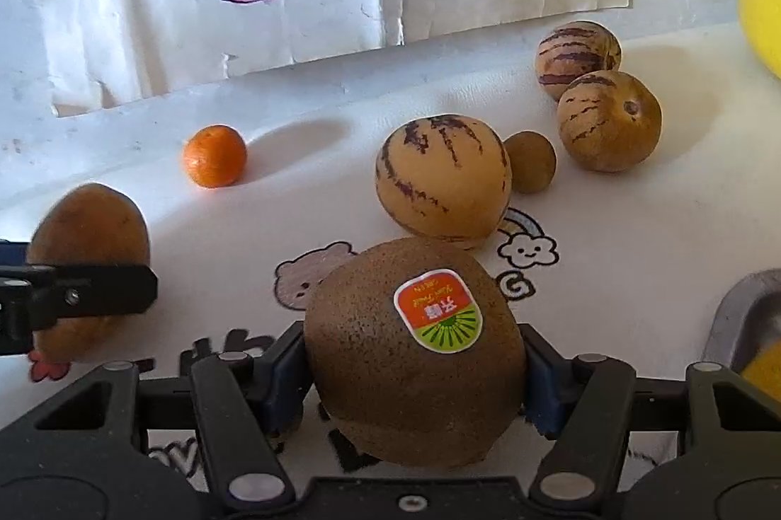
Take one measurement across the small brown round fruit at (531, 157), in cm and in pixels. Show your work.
True span ≈ 2.8 cm
Edge pixels: (526, 130), (538, 193)
Apparent span = √((538 − 526)² + (193 − 130)²) = 64 px
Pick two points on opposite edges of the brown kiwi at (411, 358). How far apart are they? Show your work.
True span ≈ 4.7 cm
Edge pixels: (317, 388), (517, 325)
Apparent span = √((517 − 317)² + (388 − 325)²) = 210 px
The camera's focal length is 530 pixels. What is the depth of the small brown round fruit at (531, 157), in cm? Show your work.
Depth = focal length × true span / apparent span = 530 × 2.8 / 64 = 23.2 cm
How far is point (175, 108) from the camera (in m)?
0.275
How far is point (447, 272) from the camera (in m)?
0.116
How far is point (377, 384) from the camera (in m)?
0.104
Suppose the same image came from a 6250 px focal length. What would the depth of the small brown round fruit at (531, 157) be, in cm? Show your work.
Depth = focal length × true span / apparent span = 6250 × 2.8 / 64 = 273.4 cm
